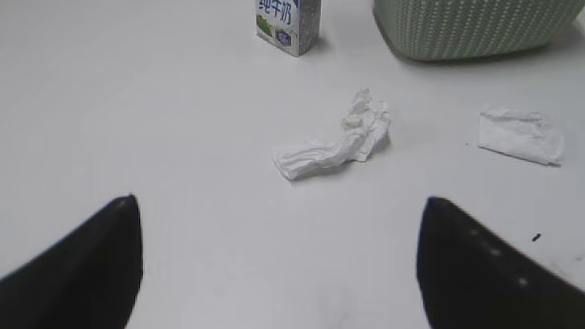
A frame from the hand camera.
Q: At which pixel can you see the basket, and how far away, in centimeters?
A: (x=476, y=29), 46.9 cm
